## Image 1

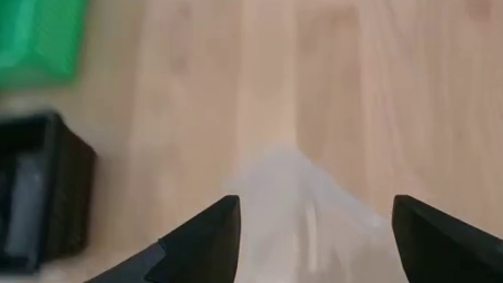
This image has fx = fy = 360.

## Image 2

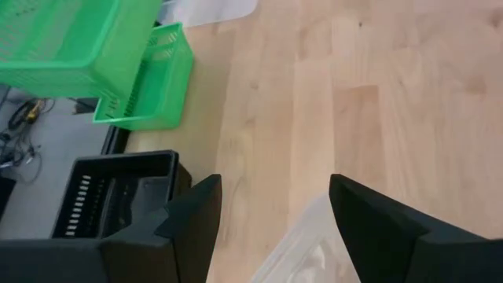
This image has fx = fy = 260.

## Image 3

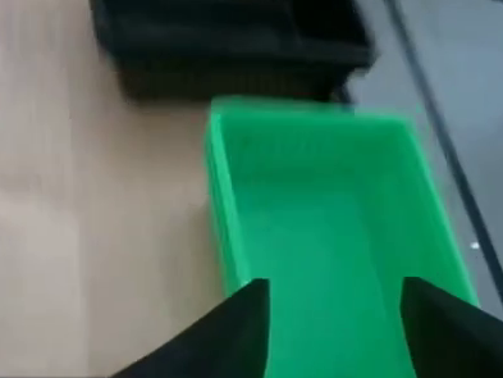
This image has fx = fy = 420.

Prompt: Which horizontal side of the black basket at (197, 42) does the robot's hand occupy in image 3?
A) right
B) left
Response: A)

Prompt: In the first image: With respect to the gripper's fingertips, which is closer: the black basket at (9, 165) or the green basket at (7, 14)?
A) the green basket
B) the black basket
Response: B)

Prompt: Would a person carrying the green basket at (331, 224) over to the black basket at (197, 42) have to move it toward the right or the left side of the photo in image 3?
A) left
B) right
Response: A)

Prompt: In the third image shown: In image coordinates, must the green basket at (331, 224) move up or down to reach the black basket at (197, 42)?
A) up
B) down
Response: A)

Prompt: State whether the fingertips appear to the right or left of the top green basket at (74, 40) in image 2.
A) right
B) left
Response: A)

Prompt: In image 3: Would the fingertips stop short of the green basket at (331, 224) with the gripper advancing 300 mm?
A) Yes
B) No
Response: B)

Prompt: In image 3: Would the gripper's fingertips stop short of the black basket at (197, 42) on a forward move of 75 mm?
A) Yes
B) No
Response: A)

